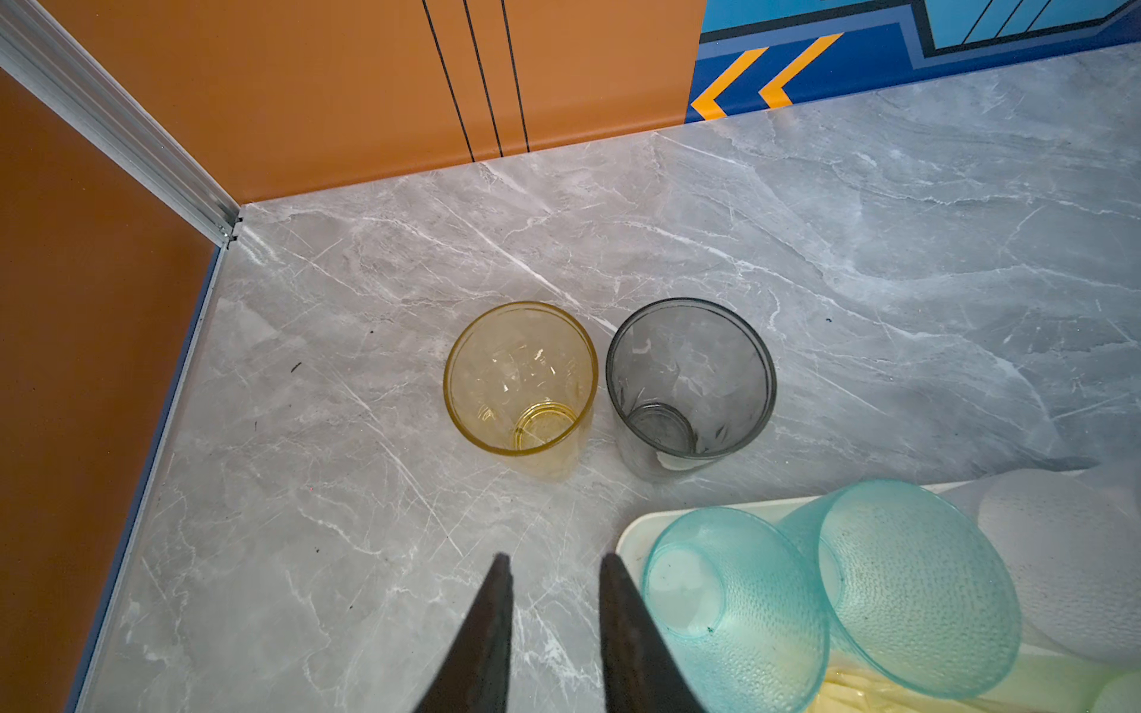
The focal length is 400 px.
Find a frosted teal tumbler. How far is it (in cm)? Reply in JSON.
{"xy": [913, 575], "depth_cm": 17.5}
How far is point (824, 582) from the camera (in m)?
0.178
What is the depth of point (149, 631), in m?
0.308
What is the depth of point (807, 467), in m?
0.308
